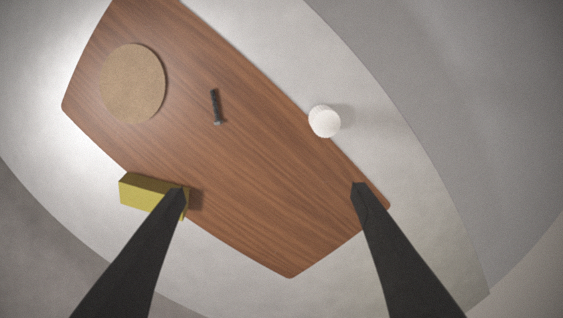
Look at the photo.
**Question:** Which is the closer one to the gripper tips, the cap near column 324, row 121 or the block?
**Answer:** cap

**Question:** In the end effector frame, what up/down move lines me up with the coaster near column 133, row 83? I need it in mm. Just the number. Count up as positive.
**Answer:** 52

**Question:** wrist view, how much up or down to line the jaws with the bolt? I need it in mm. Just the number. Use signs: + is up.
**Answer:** 15

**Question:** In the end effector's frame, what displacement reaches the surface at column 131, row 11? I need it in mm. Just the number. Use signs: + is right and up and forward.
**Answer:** (-160, 140, 146)

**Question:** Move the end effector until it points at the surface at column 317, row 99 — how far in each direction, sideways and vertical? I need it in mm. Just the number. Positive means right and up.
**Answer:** (53, 20)

